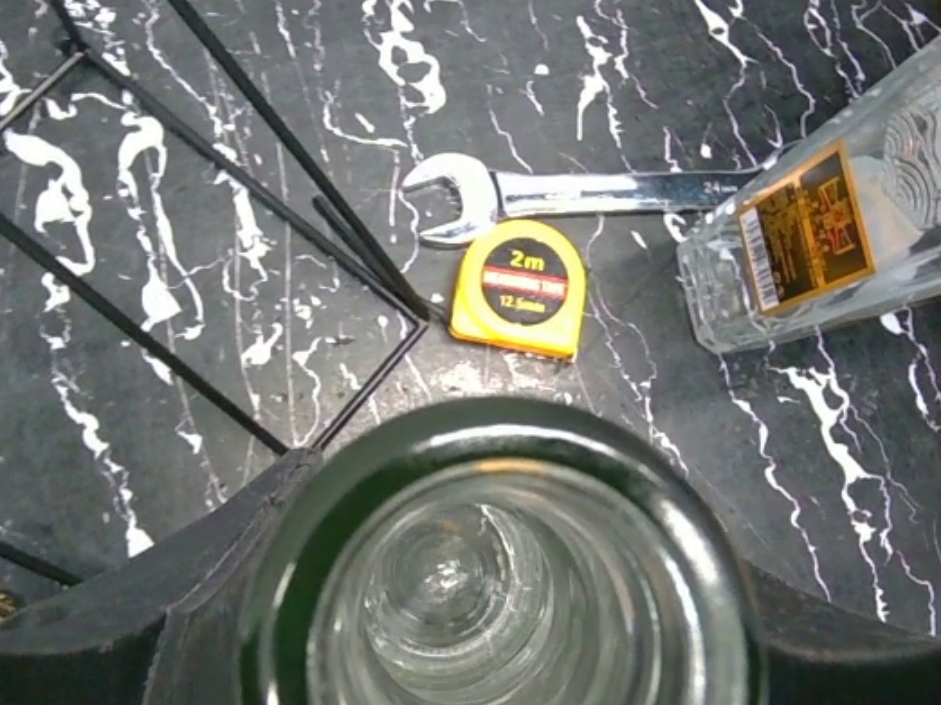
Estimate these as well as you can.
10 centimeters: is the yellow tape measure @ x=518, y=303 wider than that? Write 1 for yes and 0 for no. 0
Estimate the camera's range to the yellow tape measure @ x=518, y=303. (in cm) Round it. 34 centimeters
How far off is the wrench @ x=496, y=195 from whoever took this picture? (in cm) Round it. 36 centimeters
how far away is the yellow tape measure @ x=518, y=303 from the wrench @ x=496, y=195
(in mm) 56 millimeters
